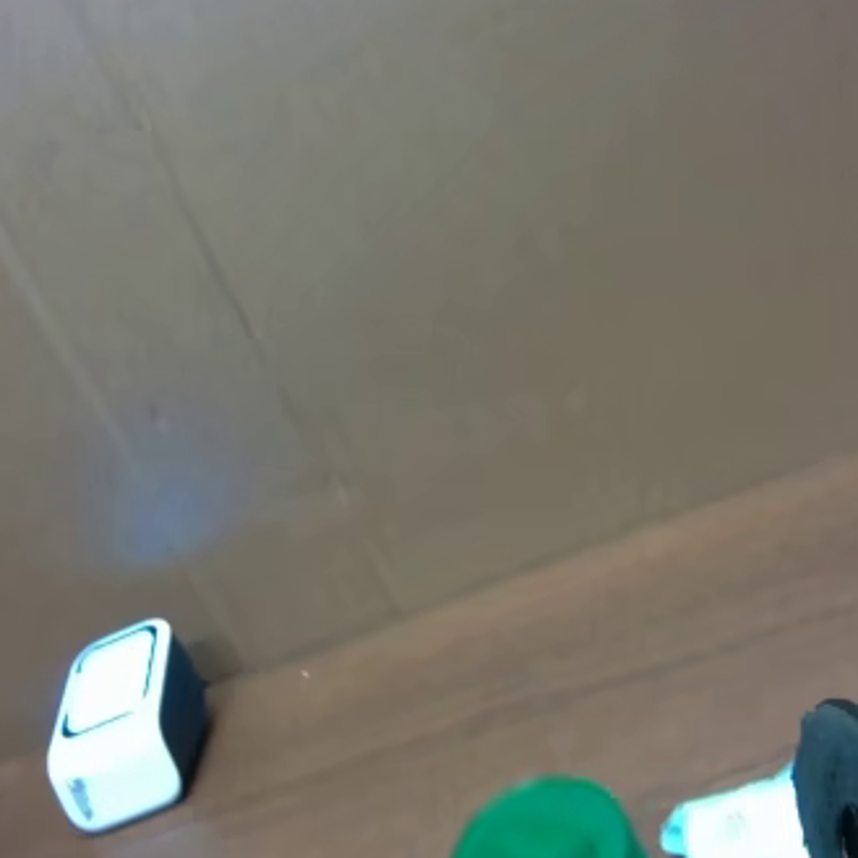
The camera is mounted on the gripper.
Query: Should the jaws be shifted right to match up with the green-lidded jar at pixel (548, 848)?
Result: Yes.
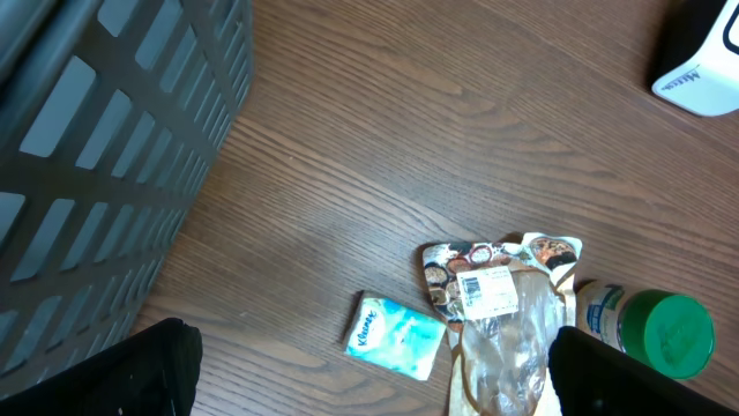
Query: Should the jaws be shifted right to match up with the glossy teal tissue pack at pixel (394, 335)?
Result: Yes.
